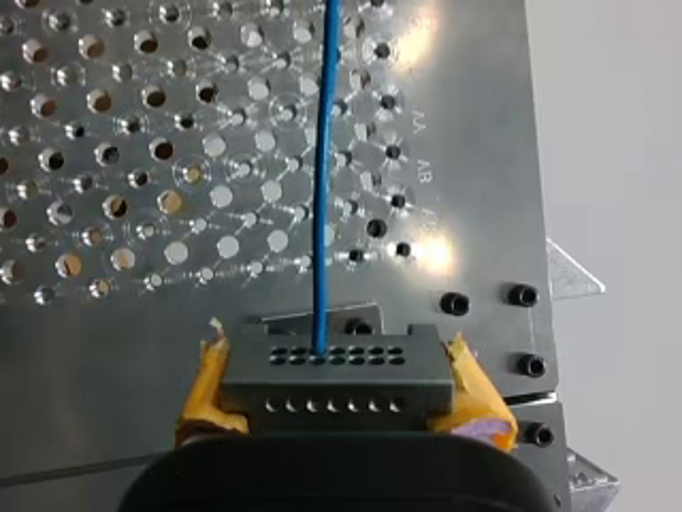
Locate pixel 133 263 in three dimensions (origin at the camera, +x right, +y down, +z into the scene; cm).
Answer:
(-8.0, 0.3, 24.5)

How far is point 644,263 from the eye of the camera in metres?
0.310

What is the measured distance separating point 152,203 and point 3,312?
6.8cm

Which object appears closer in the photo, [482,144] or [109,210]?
[109,210]

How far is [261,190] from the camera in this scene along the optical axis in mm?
252

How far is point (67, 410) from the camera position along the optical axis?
243mm

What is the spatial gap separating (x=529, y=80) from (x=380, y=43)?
0.064m

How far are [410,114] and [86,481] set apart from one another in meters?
0.192

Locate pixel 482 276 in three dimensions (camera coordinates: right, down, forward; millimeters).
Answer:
(59, 8, 269)

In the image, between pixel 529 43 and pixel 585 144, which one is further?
pixel 585 144

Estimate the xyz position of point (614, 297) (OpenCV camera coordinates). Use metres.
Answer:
(0.131, 0.020, 0.310)

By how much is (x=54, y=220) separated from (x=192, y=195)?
0.170 feet

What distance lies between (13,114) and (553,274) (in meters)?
0.231

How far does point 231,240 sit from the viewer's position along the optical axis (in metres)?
0.251

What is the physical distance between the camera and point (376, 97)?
0.259 m

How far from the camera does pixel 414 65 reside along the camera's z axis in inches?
10.29

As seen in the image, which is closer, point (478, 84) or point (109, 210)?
point (109, 210)

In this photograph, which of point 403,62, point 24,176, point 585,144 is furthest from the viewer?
point 585,144

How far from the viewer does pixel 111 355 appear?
245mm

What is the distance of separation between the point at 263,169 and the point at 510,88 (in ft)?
0.352

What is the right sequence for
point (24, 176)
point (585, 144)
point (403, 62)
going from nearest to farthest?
1. point (24, 176)
2. point (403, 62)
3. point (585, 144)

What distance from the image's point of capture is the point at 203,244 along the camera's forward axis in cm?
24.9

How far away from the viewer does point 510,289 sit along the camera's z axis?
0.889 ft
